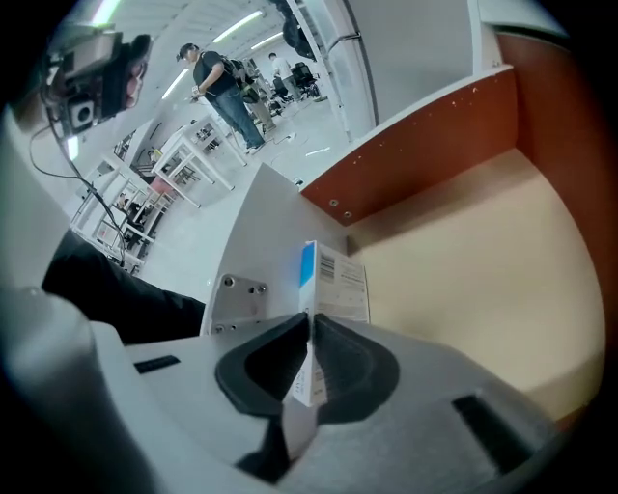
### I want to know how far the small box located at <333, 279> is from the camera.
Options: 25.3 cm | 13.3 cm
13.3 cm

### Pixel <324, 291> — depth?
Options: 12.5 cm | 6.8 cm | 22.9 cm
12.5 cm

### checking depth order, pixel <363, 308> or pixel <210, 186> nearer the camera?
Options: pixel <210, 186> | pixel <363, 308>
pixel <363, 308>

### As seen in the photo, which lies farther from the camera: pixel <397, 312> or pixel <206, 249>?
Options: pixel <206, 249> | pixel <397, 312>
pixel <206, 249>

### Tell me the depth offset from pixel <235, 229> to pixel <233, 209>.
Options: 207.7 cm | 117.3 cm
117.3 cm

